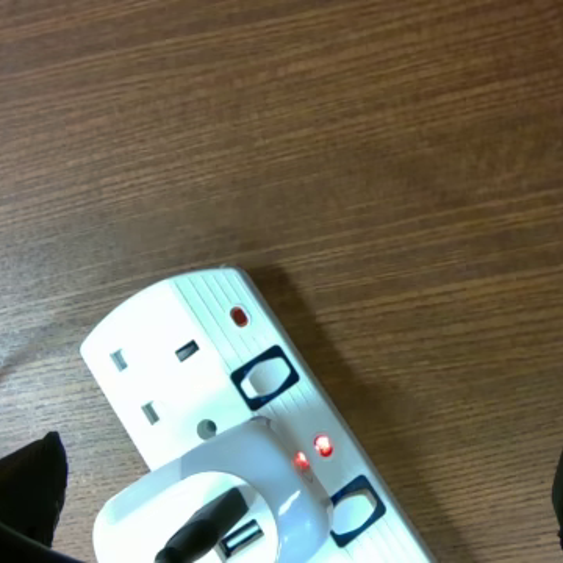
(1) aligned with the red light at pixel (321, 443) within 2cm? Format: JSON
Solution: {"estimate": false}
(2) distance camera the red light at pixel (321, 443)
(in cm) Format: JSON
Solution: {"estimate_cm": 17.6}
